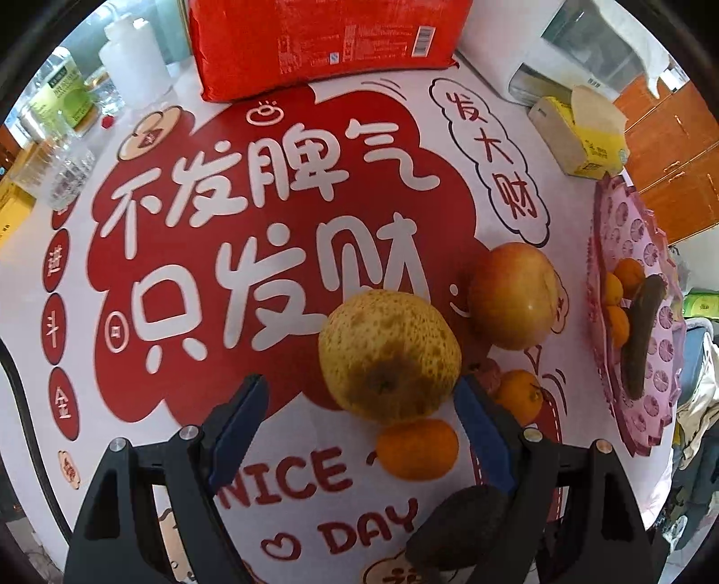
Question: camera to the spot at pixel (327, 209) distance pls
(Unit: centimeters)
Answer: The camera is 18 centimeters from the spot at pixel (327, 209).

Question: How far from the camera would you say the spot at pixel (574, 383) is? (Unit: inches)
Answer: About 7 inches from the camera.

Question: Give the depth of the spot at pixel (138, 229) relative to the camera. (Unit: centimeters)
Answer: Somewhere near 16 centimeters.

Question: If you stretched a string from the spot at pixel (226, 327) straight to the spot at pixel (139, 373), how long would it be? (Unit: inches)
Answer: roughly 3 inches

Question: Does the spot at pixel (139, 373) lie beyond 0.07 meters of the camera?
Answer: Yes

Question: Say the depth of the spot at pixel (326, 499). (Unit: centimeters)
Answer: I'd estimate 15 centimeters.

